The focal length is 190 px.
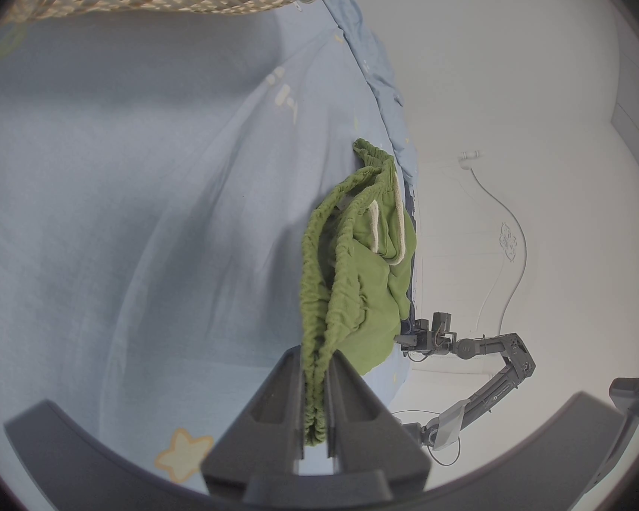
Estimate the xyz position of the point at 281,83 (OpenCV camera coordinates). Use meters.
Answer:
(-0.031, -0.145, 0.127)

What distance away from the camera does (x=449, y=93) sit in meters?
1.073

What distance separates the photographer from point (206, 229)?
0.084 m

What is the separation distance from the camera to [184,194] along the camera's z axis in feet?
0.241

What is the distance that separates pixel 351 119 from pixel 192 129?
0.285 metres

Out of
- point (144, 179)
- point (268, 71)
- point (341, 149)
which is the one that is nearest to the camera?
point (144, 179)

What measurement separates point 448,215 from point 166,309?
131.7 centimetres

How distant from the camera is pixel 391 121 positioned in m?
0.587

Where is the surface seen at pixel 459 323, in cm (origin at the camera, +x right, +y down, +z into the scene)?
(70.0, 34.4, 81.7)

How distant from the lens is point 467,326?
793 mm

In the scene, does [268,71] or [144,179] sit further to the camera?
[268,71]

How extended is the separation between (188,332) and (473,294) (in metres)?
1.146

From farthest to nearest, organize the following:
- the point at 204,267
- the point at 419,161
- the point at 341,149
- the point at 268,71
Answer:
the point at 419,161, the point at 341,149, the point at 268,71, the point at 204,267

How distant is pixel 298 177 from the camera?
5.85 inches

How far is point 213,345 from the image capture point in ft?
0.279

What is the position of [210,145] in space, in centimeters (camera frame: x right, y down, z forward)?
(-5.6, -5.7, 8.3)

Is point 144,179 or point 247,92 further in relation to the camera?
point 247,92

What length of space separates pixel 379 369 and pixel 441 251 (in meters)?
0.889

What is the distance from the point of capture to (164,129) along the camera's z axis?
0.200 ft

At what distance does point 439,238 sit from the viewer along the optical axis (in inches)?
40.48

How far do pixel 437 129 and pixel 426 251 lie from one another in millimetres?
1171

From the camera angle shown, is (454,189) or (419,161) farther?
(419,161)

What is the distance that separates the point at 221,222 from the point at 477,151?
1.707 metres
